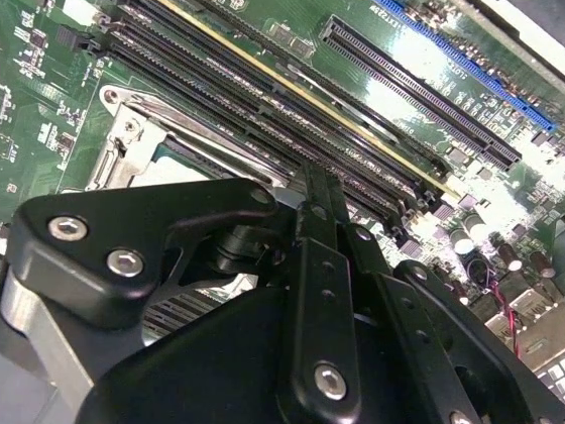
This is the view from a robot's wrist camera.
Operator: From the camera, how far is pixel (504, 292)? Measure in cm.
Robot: around 18.9 cm
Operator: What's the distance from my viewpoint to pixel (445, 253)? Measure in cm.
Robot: around 18.9 cm
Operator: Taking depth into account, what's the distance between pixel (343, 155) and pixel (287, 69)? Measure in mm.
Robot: around 42 mm
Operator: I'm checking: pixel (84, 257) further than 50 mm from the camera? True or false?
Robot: true
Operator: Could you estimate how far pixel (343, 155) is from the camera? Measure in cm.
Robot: around 16.6 cm
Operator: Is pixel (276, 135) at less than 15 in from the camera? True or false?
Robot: true
